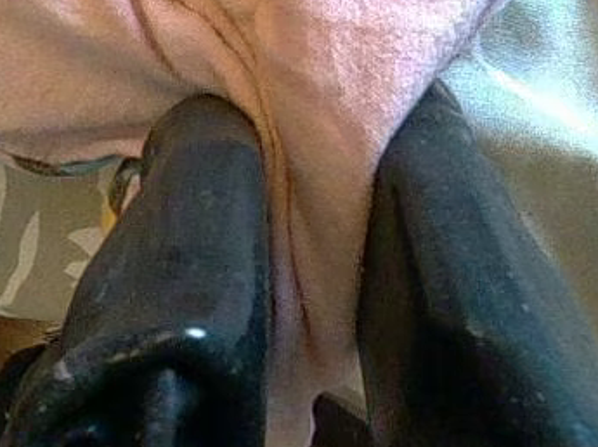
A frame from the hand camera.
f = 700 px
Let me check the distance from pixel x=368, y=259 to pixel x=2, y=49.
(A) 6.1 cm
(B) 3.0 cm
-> A
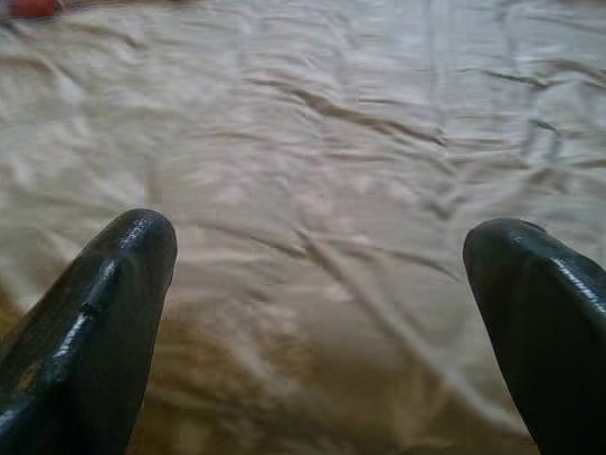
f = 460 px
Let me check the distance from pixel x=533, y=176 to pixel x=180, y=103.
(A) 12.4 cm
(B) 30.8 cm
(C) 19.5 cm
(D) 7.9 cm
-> B
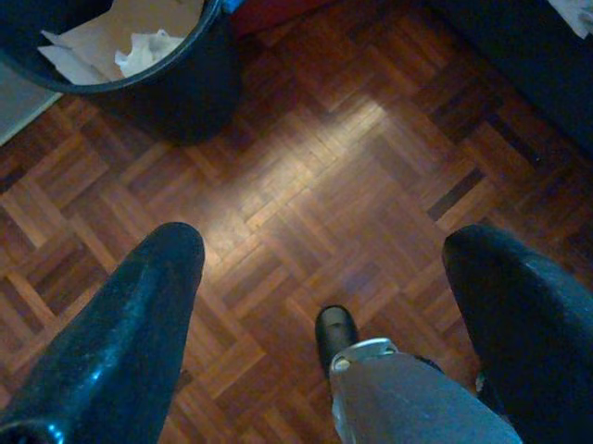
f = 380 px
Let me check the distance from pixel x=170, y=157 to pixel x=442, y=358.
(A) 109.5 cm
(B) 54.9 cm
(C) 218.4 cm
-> B
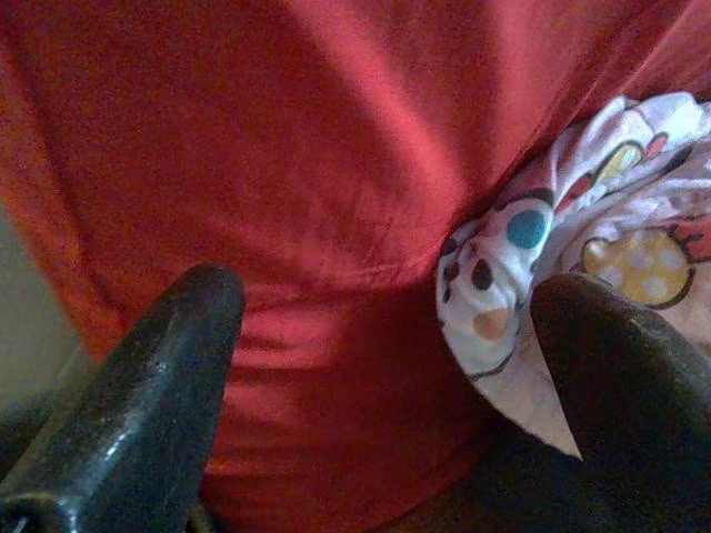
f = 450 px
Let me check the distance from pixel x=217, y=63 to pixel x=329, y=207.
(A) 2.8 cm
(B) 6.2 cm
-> B
